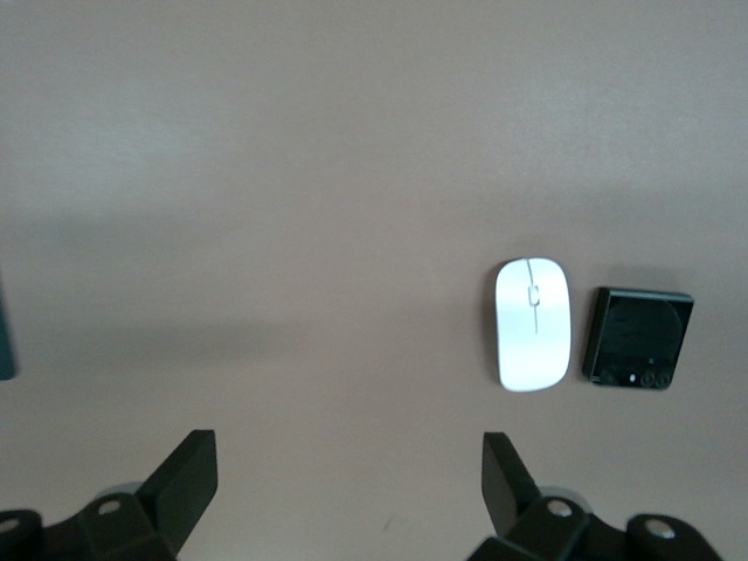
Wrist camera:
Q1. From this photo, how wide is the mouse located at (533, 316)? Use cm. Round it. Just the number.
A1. 6

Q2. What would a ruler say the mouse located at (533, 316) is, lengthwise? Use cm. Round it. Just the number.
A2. 11

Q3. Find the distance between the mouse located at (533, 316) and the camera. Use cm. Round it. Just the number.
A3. 35

